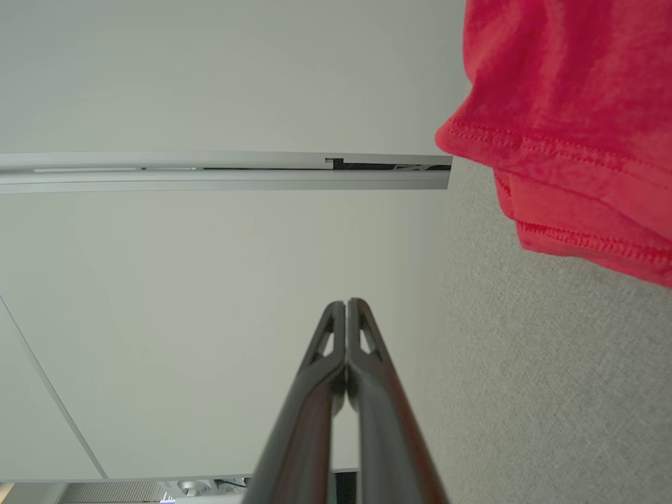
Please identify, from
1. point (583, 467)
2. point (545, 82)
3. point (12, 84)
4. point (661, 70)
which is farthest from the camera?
point (12, 84)

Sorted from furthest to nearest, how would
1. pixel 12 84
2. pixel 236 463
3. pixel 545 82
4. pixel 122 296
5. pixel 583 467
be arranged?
pixel 236 463 → pixel 122 296 → pixel 12 84 → pixel 583 467 → pixel 545 82

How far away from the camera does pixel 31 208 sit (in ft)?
2.11

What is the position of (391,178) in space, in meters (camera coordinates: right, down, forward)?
(0.105, -0.139, 0.653)

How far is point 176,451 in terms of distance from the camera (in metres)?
0.99

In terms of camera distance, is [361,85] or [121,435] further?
[121,435]

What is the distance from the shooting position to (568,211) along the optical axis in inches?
5.62

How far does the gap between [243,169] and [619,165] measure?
62.9 centimetres

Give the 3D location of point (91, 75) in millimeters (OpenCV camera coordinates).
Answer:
(-419, -301, 579)

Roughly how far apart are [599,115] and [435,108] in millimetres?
522

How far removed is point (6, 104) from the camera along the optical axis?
591mm

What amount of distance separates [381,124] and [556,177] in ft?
1.69

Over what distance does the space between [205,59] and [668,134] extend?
633 mm

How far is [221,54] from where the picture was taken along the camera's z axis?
0.56m

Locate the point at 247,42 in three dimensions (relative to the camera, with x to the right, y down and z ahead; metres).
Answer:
(-0.144, -0.340, 0.554)

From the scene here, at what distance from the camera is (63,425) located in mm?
904

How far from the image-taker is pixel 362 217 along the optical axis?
689mm

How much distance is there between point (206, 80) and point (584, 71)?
60.3 centimetres

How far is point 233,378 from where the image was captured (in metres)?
0.86

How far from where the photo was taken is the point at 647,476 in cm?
14.9

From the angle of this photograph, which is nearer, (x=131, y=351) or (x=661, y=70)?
(x=661, y=70)

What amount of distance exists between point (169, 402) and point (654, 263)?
1028 mm
